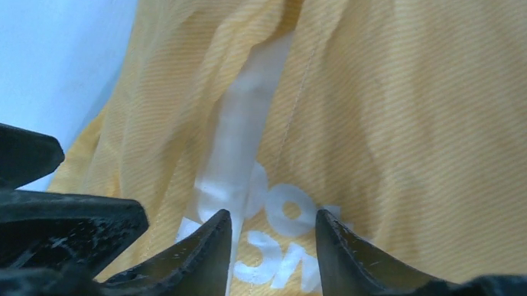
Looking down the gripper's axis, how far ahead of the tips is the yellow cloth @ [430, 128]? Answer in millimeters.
14 mm
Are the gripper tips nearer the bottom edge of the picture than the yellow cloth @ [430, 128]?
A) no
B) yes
B
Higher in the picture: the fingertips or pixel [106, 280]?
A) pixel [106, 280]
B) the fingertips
B
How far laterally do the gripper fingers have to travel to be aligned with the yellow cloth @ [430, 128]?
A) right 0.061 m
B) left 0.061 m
A
